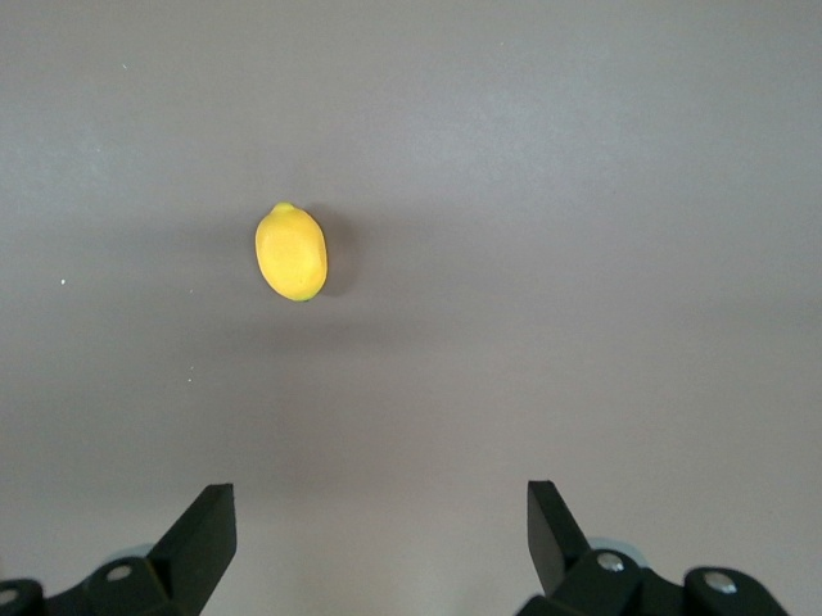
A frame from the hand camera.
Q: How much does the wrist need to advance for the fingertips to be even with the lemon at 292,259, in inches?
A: 11 inches along the approach axis.
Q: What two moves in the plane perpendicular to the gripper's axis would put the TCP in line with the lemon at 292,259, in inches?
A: Move 4 inches to the left and 3 inches up.
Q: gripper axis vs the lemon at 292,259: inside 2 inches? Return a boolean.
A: false
